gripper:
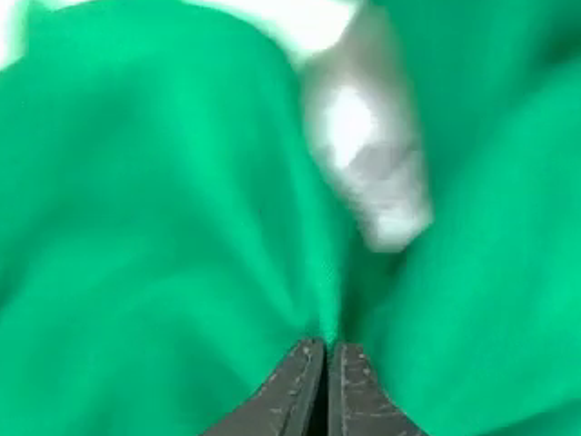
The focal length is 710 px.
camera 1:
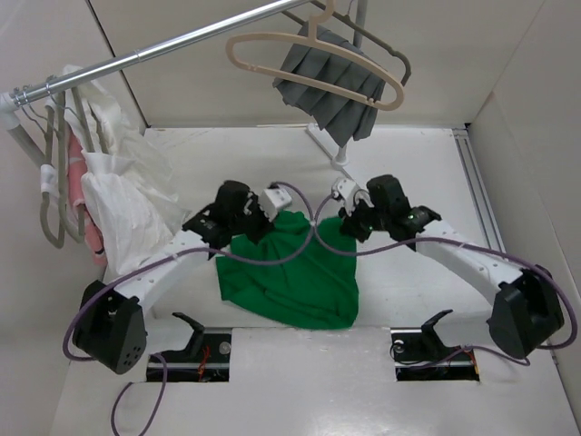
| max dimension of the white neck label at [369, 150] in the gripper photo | 6.6 cm |
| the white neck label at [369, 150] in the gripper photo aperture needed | 3.1 cm |
